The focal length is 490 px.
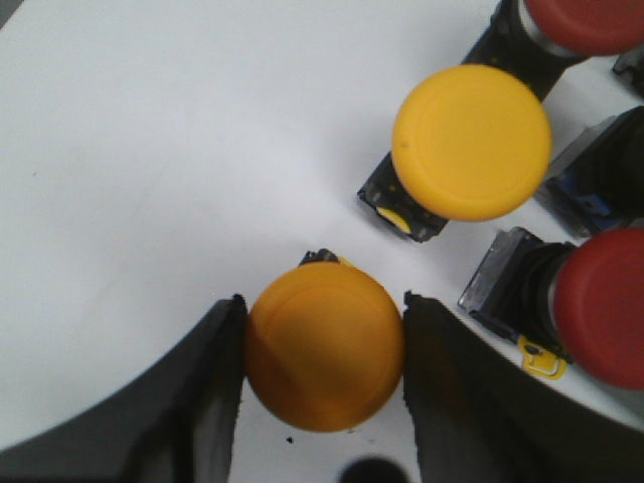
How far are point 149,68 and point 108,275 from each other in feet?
0.269

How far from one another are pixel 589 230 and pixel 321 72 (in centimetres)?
11.7

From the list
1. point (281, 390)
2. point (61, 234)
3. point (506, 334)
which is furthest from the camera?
point (61, 234)

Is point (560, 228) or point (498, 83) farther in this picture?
point (560, 228)

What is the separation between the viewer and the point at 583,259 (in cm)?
11.9

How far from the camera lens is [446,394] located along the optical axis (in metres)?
0.094

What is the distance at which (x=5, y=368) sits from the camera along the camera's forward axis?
183 millimetres

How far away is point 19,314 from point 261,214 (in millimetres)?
97

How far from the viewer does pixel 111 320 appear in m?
0.186

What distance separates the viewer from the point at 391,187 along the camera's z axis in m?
0.156

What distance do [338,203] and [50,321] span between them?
0.383ft

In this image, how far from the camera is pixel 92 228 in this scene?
18.9 centimetres

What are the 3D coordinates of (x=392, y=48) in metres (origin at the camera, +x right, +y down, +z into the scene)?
(0.028, -0.069, 0.200)

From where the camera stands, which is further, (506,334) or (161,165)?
(161,165)

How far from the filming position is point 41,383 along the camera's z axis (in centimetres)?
18.3

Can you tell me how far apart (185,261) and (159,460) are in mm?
130

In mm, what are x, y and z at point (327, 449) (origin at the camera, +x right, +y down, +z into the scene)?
(2, 86, 185)

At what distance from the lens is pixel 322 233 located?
19.2 centimetres

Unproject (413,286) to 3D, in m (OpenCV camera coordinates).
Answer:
(0.035, 0.026, 0.192)

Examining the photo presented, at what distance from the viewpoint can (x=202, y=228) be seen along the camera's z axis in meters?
0.191

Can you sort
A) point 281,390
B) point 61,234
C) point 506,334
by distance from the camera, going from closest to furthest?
point 281,390 → point 506,334 → point 61,234

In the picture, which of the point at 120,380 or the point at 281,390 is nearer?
the point at 281,390

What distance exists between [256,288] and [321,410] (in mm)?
84
